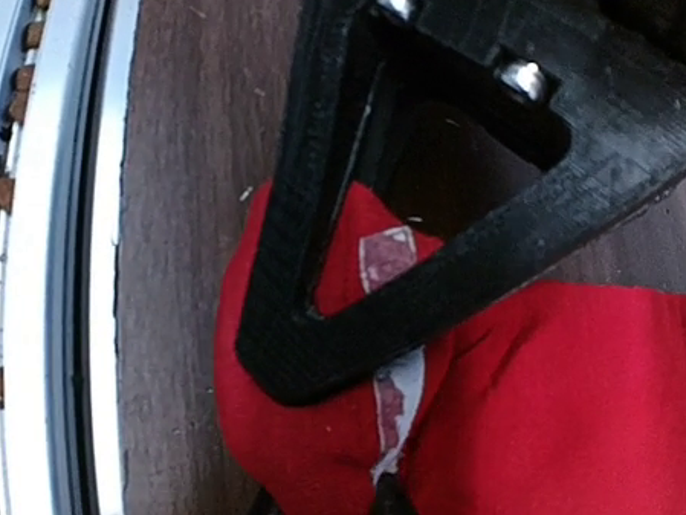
From where this photo was taken, how far away is the spot at pixel [0, 109]? I need it in m. Number only. 0.102
From where this photo was taken, how far away is the spot at pixel [514, 93]? I need it in m. Number only. 0.062
From where this photo was taken, how far away is the spot at pixel [524, 413]? I need it in m. Number only. 0.114
From where this photo was taken, how far away is the spot at pixel [0, 170]? I need it in m. Number only. 0.100
